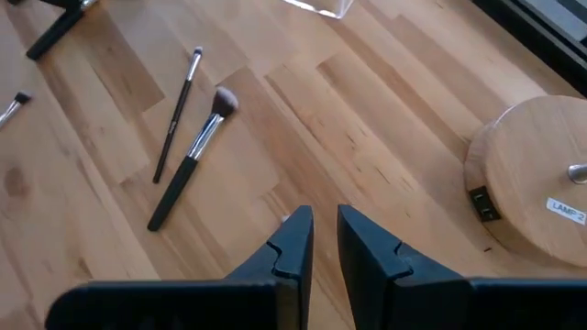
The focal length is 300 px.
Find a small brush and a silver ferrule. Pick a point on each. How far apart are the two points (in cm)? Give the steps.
Small brush: at (23, 97), depth ≈ 28.4 cm
Silver ferrule: at (215, 120), depth ≈ 27.1 cm
Difference in the image plane ≈ 19.1 cm
Depth difference = 28.4 - 27.1 = 1.3 cm
Total distance = √(difference in the image plane² + depth difference²) = √(19.1² + 1.3²) = 19.1 cm
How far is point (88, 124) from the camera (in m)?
0.279
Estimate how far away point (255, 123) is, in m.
0.277
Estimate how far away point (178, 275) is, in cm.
24.0
